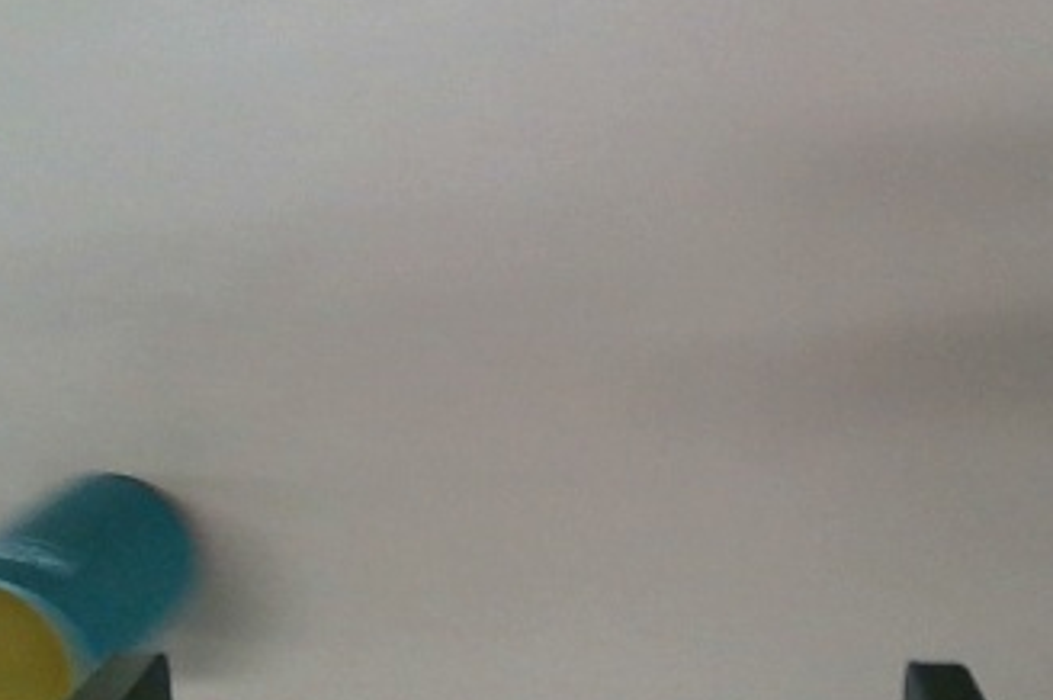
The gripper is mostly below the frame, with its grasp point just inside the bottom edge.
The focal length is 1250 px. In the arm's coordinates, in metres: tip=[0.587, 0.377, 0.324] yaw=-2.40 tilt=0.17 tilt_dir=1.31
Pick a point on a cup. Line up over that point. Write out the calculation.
Cup: at (33, 598)
Where the gripper would land: (718, 215)
Gap right in the picture ≈ -0.247 m
Gap up in the picture ≈ -0.130 m
Picture right, in the arm's axes = (cos(yaw), sin(yaw)) = (cos(-2.40), sin(-2.40)) = (-0.737, -0.675)
Picture up, in the arm's axes = (-sin(yaw), cos(yaw)) = (0.675, -0.737)
Move = gap right × picture right + gap up × picture up = -0.247 × (-0.737, -0.675) + (-0.130) × (0.675, -0.737) = (0.094, 0.263) m
Target = tip + move = (0.587, 0.377) + (0.094, 0.263) = (0.681, 0.640) m
Length of the move = √(0.094² + 0.263²) = 0.279 m
Lined up already (within 0.02 m)? 0.279 ≥ 0.02, so no
